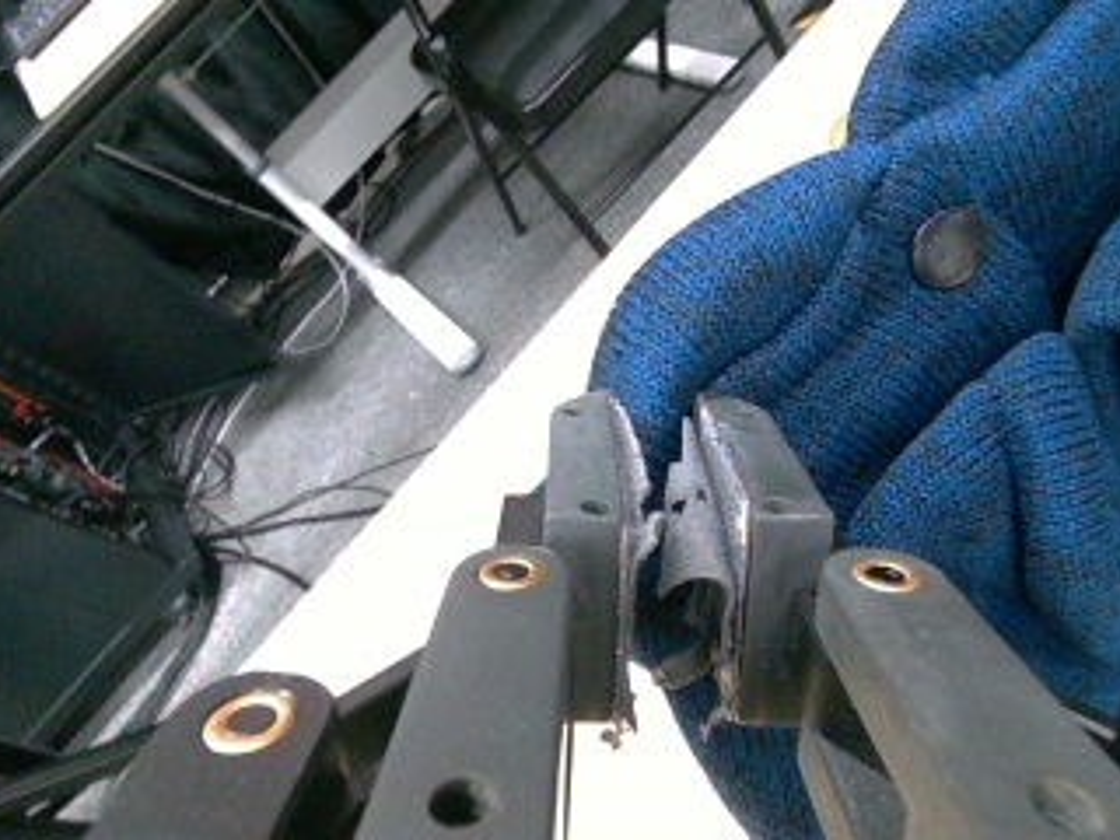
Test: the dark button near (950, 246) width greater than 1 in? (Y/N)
N.
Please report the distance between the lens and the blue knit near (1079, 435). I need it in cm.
Depth: 10.6 cm.
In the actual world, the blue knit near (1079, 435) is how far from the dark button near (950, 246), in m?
Just about 0.032 m.
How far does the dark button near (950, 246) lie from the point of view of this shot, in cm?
Roughly 11.2 cm.
